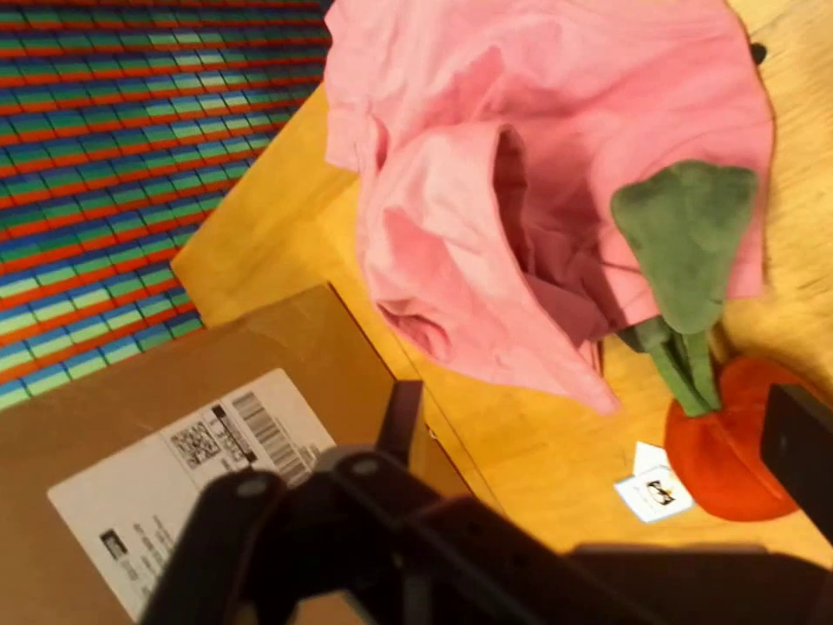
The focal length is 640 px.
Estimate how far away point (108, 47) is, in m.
0.927
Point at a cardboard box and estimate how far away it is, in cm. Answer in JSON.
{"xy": [8, 574], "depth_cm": 29.1}
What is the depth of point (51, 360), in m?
0.733
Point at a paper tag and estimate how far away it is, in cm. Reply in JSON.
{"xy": [123, 502], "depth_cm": 33.4}
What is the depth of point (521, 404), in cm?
44.0
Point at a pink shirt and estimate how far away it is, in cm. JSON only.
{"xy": [517, 105], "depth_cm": 35.0}
